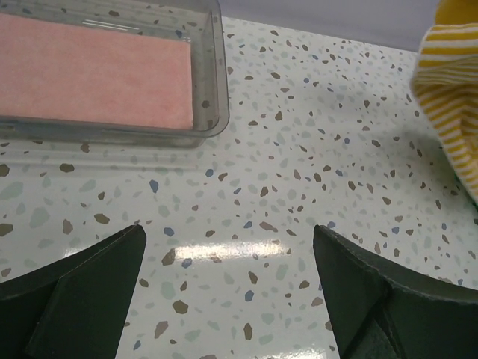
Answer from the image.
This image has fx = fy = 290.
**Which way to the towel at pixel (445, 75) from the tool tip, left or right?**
right

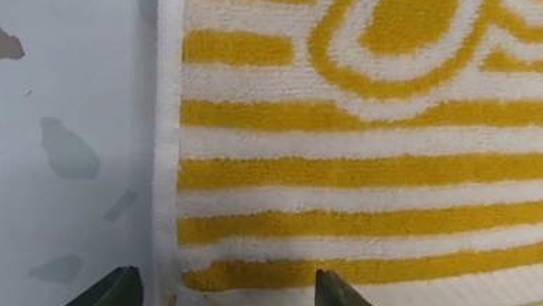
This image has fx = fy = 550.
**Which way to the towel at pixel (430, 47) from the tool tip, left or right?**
right

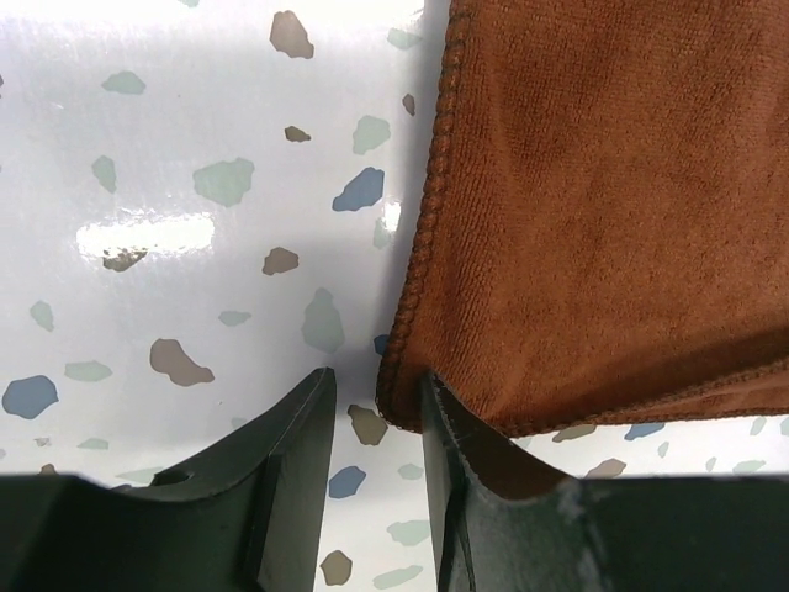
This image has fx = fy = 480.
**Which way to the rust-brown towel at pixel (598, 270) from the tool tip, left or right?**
right

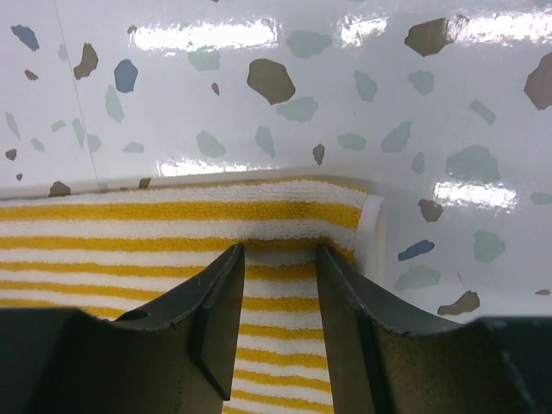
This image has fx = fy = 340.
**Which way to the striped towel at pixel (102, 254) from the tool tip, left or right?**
left

